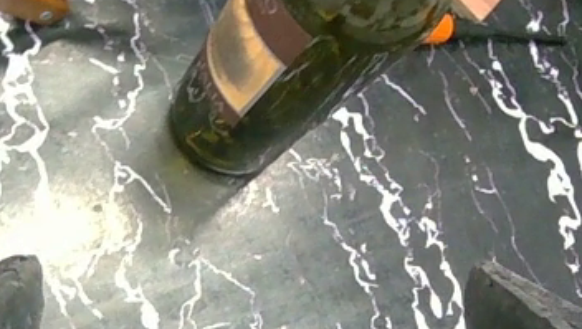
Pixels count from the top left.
What's the distance from my viewpoint to point [129, 146]? No need to be exact. Around 16in.
Determine whether point [549, 68] is positioned at a distance of less than 9in from the camera. Write 1 for yes and 0 for no. 0
Estimate how far from the lens point [407, 300] is. No need to be exact. That's 18in.
When you look at this picture and think about how far things are from the camera, which would you say is nearer, point [126, 306] or point [448, 161]? Point [126, 306] is closest.
Camera-to-point [116, 14] range? No need to be exact. Its depth is about 17in.
How far away from the viewer does point [430, 207] sit? No need to be exact. It's 19in away.
Please determine how far apart point [448, 161] and point [129, 146] are. No need to be exact. The distance is about 9in.
